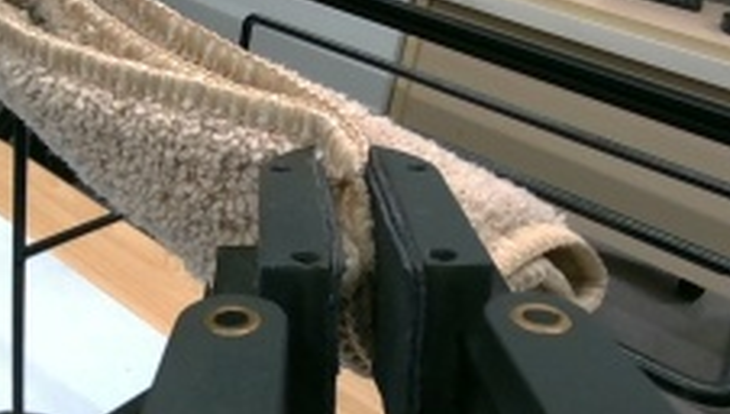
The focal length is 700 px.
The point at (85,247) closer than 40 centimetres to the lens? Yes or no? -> no
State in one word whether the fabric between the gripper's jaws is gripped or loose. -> Gripped
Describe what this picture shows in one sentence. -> A dark two-fingered gripper pinches a fuzzy beige cloth with stitched edges near a black wire rack, with a light wood surface below.
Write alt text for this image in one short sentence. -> Black gripper jaws holding a beige cloth beside a black wire rack.
